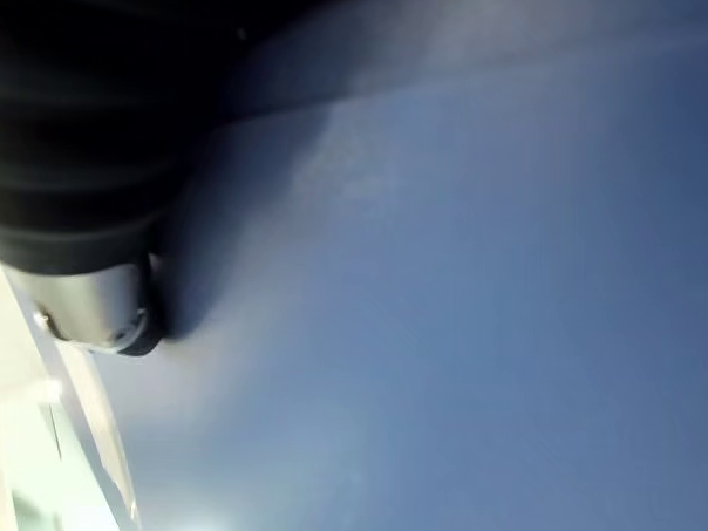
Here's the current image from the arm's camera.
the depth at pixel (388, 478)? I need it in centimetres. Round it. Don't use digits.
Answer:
Seven centimetres.
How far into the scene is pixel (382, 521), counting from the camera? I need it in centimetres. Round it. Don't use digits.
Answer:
Seven centimetres.
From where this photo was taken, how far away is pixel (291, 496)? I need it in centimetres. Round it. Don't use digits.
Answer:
Nine centimetres.
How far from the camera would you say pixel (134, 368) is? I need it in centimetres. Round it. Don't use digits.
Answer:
Eleven centimetres.
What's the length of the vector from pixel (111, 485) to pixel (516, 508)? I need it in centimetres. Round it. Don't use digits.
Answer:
Eighteen centimetres.
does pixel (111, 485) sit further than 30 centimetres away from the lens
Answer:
No.
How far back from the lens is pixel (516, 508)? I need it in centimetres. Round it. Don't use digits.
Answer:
Six centimetres.
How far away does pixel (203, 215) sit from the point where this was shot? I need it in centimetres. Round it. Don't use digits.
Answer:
Eight centimetres.
